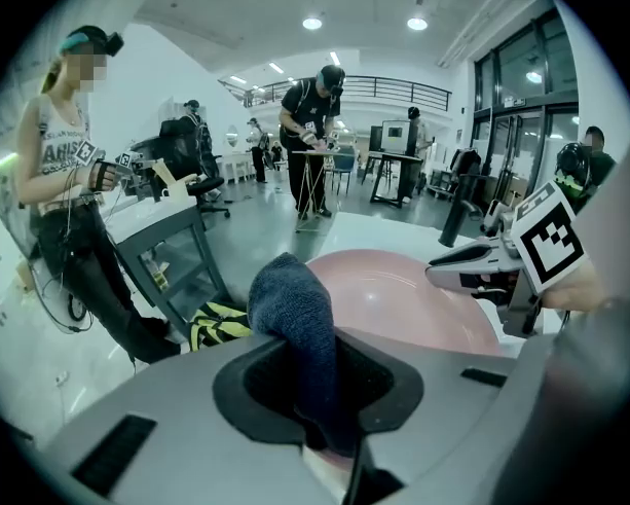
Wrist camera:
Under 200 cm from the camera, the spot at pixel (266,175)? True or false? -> false
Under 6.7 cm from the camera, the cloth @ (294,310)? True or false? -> false
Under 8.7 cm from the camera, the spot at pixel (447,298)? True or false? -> false
